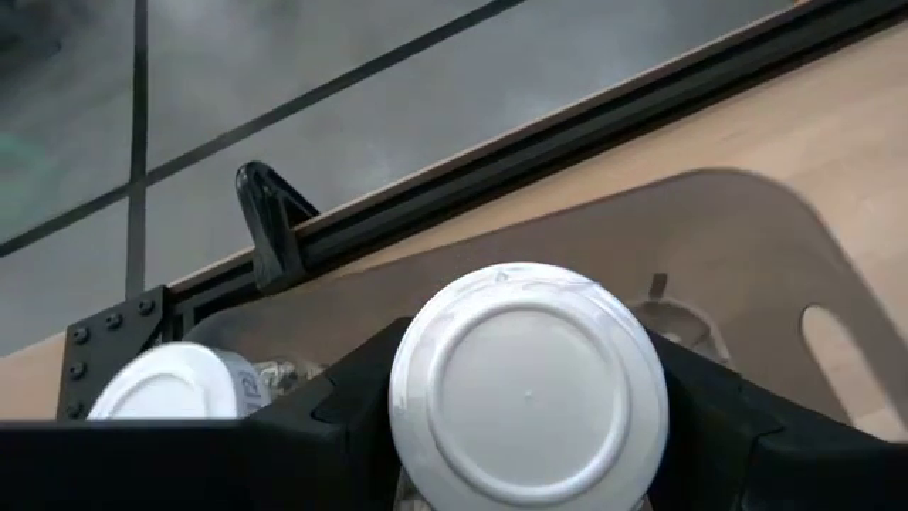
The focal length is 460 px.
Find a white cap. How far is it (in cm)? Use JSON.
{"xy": [528, 396], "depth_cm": 7.1}
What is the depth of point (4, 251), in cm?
178.4
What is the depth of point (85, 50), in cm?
227.9
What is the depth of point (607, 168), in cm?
23.1
